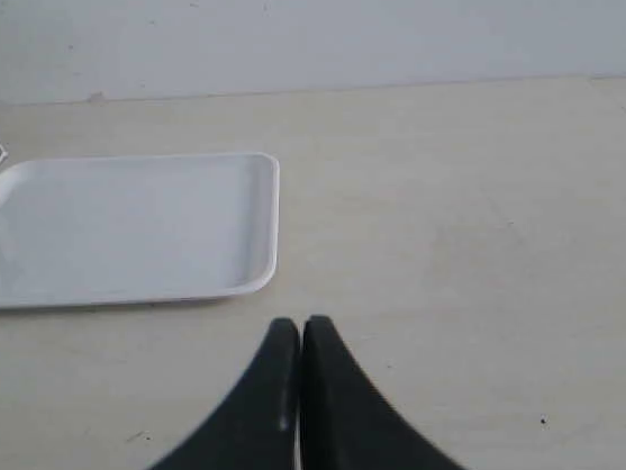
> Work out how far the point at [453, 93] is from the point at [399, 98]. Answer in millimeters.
63
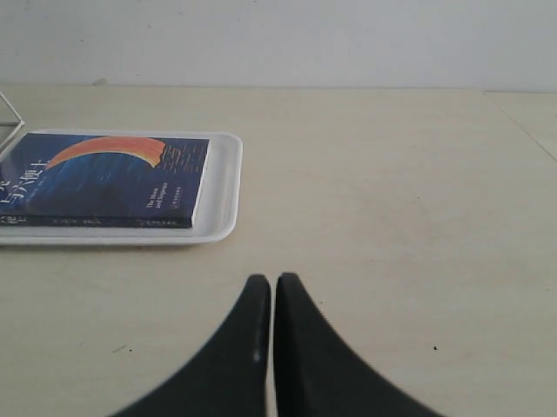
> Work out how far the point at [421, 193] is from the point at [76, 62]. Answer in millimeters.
517
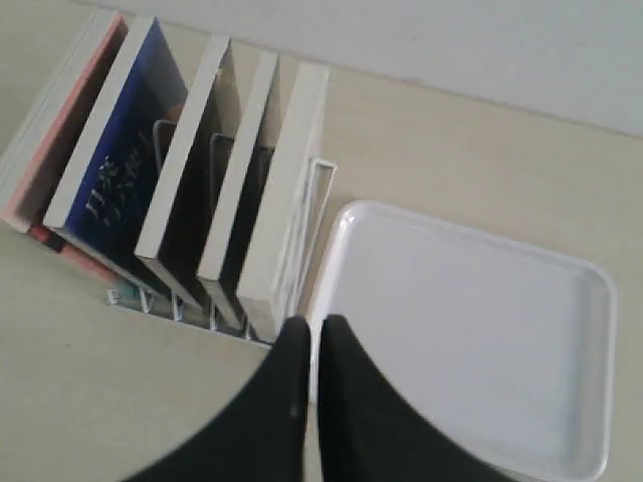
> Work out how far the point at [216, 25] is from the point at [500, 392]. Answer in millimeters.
467
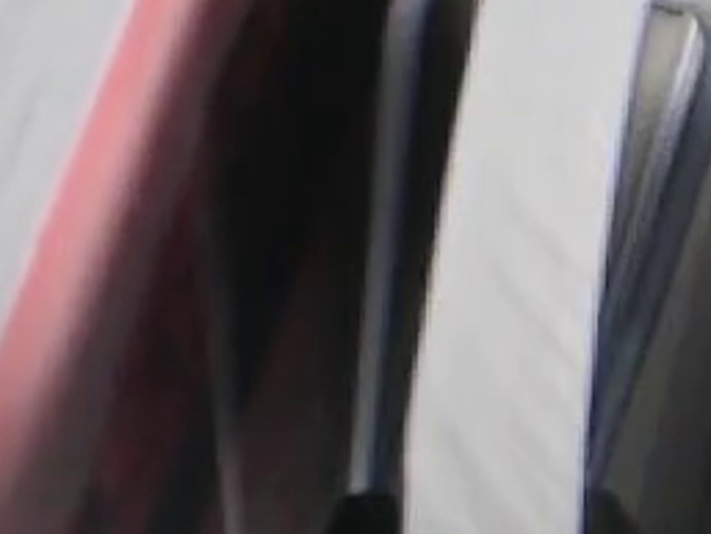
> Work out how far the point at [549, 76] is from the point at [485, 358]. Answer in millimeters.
20
